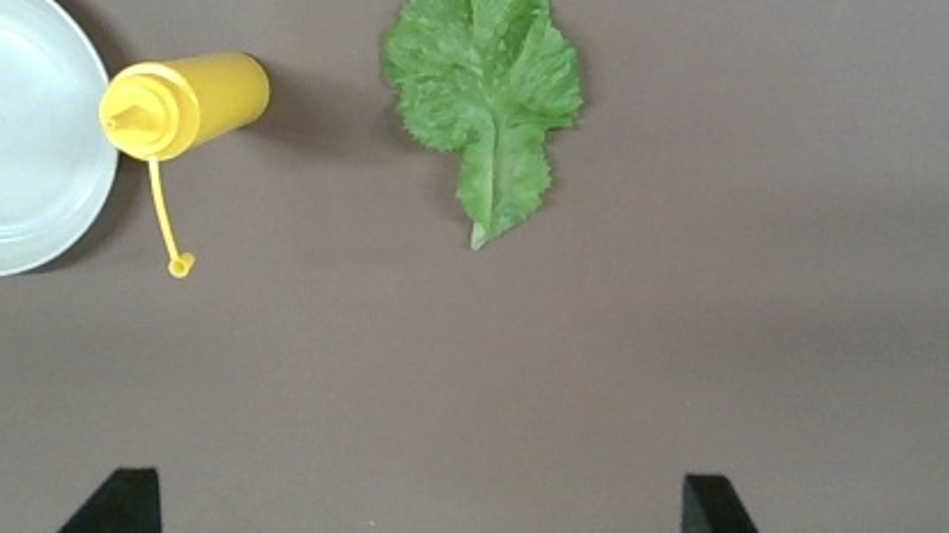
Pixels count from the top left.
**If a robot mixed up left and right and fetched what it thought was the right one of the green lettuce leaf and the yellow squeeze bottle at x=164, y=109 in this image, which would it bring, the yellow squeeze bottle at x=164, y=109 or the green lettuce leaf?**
the yellow squeeze bottle

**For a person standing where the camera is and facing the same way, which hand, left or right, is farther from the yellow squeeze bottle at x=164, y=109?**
right

